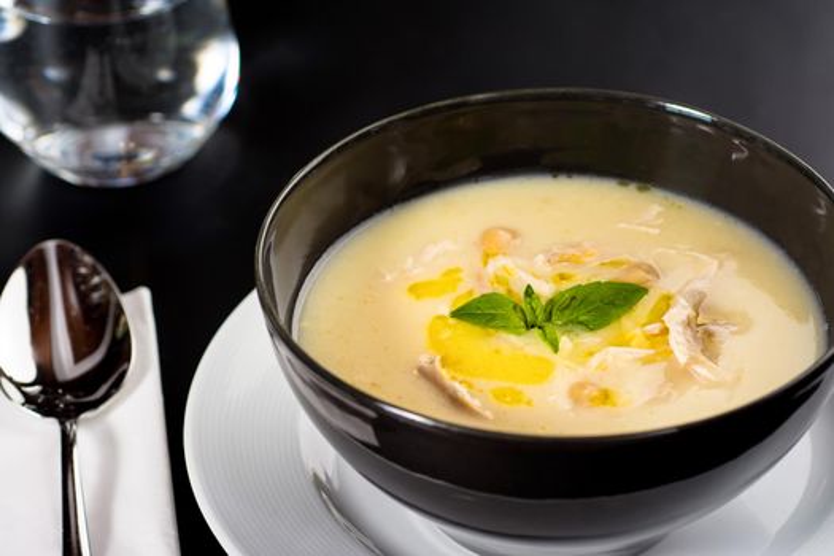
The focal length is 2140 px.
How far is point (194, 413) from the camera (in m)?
0.597
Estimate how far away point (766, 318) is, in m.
0.595
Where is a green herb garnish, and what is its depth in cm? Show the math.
Location: (555, 310)
Edges: (451, 316), (642, 297)
Size in the image = sqrt((642 - 451)^2 + (316 - 297)^2) = 192 px
True size ≈ 5.2 cm
Depth = focal length * true size / size in the image = 2140 * 5.2 / 192 = 58.0 cm
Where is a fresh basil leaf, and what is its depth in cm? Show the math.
Location: (593, 304)
Edges: (545, 315), (647, 291)
Size in the image = sqrt((647 - 545)^2 + (315 - 291)^2) = 105 px
True size ≈ 2.9 cm
Depth = focal length * true size / size in the image = 2140 * 2.9 / 105 = 59.1 cm
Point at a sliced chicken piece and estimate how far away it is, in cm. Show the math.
Location: (695, 337)
Edges: (679, 294), (710, 383)
Size in the image = sqrt((710 - 679)^2 + (383 - 294)^2) = 94 px
True size ≈ 2.6 cm
Depth = focal length * true size / size in the image = 2140 * 2.6 / 94 = 59.2 cm
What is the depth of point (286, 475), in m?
0.582
